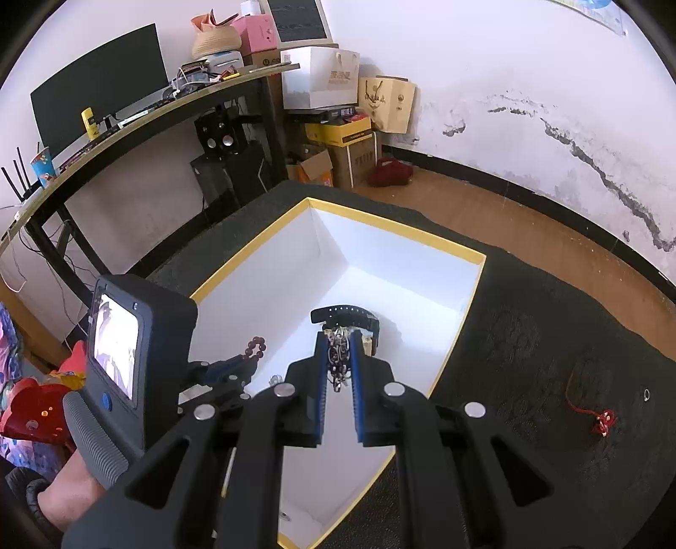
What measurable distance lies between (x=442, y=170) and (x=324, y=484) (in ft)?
5.46

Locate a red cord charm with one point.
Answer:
(602, 420)

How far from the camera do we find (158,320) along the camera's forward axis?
9.0cm

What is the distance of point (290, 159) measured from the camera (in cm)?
126.6

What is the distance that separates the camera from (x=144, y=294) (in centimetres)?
9.7

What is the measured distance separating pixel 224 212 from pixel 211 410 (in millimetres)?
1294

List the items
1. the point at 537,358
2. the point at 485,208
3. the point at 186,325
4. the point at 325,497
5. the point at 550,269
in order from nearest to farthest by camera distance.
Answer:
the point at 186,325
the point at 325,497
the point at 537,358
the point at 550,269
the point at 485,208

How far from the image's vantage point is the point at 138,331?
0.09 m

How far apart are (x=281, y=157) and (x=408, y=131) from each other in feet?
3.09

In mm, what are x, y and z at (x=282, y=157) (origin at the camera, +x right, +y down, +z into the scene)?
(-226, -474, 941)

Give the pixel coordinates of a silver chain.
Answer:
(338,359)

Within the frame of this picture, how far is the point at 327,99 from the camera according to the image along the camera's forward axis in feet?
3.67

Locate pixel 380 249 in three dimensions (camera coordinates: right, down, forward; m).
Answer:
(0.052, -0.034, 0.326)

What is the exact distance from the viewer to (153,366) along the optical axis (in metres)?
0.09

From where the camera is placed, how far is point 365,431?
0.218 ft

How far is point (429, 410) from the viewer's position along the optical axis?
2.69 inches

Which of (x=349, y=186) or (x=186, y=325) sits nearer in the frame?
(x=186, y=325)

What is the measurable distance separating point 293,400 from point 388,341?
9.60 inches

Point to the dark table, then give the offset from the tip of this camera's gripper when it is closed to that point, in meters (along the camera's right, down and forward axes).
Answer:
(549,338), offset (0.293, 0.050, 0.137)
